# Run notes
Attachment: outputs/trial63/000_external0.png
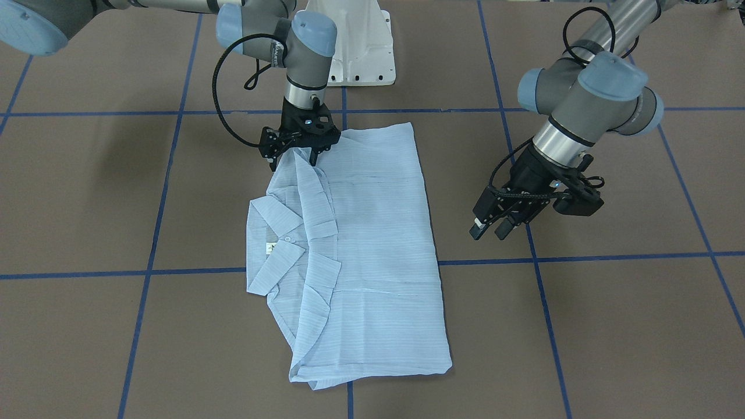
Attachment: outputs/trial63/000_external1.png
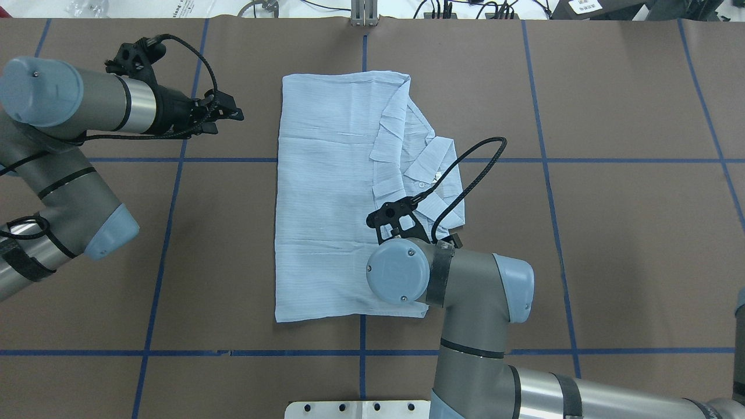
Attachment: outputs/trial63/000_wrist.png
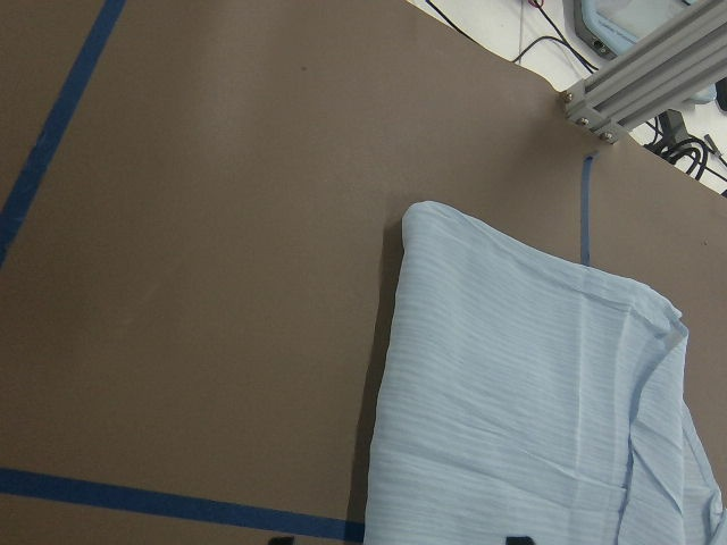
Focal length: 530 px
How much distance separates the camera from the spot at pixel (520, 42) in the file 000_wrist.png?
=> 0.68 m.
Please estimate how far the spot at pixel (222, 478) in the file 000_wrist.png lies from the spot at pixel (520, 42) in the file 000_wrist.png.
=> 0.64 m.
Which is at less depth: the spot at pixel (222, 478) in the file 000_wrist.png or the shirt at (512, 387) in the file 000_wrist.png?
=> The spot at pixel (222, 478) in the file 000_wrist.png.
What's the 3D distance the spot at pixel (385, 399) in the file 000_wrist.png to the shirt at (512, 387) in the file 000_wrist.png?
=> 0.11 m.
